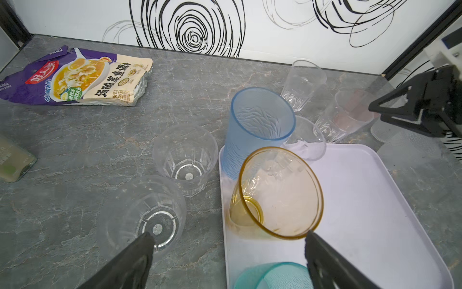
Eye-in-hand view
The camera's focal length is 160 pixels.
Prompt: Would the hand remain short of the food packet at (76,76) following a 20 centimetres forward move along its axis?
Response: yes

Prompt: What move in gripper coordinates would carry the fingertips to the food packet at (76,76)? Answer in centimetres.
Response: Shift 31.2 centimetres left, 5.7 centimetres up and 29.1 centimetres forward.

